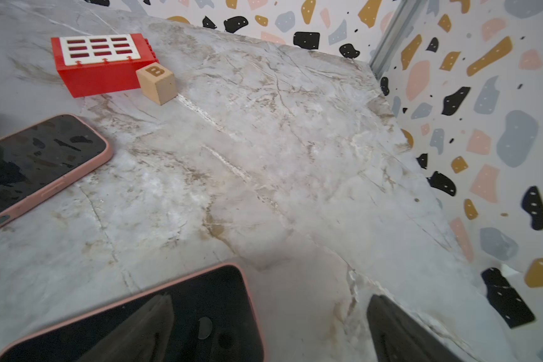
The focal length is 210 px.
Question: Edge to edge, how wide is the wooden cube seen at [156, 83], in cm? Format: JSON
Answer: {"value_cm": 4.4}

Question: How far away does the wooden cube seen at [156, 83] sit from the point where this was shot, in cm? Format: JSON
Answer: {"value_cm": 24.0}

